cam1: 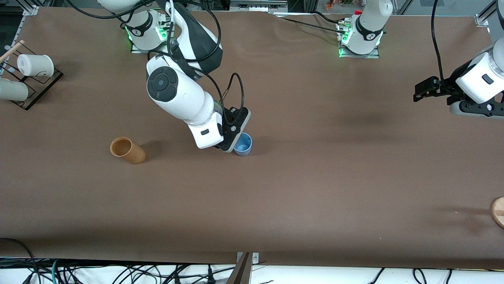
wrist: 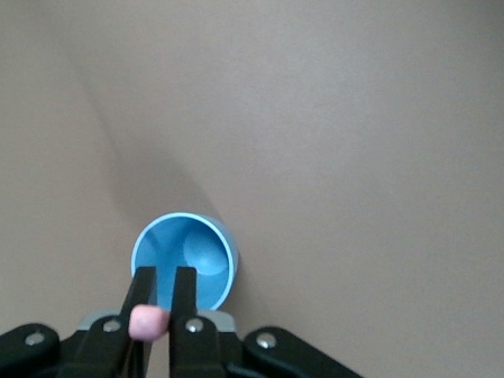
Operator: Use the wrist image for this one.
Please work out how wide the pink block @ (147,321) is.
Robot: 1.1 cm
